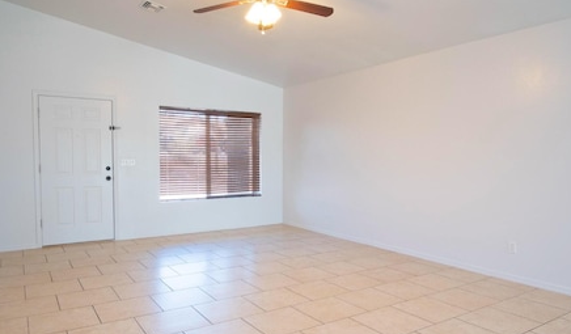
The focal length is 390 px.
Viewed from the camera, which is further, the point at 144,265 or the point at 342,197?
the point at 342,197

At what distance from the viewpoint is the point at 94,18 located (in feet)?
15.9

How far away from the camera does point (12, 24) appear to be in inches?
187

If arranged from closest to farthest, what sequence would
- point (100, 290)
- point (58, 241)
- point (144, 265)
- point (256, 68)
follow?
point (100, 290) → point (144, 265) → point (58, 241) → point (256, 68)

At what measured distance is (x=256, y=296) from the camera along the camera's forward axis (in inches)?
135

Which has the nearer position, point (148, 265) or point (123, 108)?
point (148, 265)

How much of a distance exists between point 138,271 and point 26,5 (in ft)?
11.7

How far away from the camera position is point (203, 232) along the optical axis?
6227mm

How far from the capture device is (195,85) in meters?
6.06

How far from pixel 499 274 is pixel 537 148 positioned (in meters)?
1.32

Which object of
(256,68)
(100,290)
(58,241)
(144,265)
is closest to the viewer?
(100,290)

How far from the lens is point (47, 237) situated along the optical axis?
5.04 meters

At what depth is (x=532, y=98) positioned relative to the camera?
3.76 metres

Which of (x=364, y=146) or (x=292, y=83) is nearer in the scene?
(x=364, y=146)

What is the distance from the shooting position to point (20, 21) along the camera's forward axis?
4.79 metres

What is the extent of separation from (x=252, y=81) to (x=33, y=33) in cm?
317

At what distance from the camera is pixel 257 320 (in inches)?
116

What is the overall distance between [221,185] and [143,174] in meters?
1.31

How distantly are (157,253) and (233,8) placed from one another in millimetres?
3051

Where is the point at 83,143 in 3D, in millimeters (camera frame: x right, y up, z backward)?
(-2776, 321, -5256)

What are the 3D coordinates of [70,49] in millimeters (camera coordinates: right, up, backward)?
(-2867, 1563, -5116)

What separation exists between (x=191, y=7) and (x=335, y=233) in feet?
12.3

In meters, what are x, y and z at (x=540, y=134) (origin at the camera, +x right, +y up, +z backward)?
(2.36, 0.30, -3.72)
